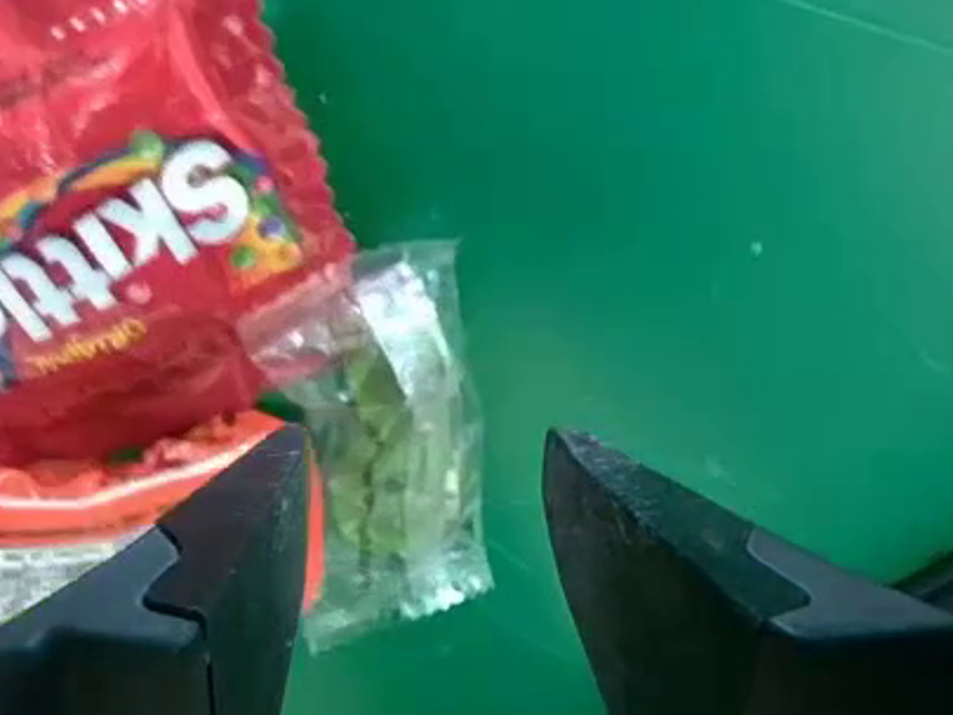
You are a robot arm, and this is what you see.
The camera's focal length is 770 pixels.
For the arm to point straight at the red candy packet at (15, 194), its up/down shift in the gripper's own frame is 38 millimeters up.
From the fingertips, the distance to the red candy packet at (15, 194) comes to 72 millimeters.
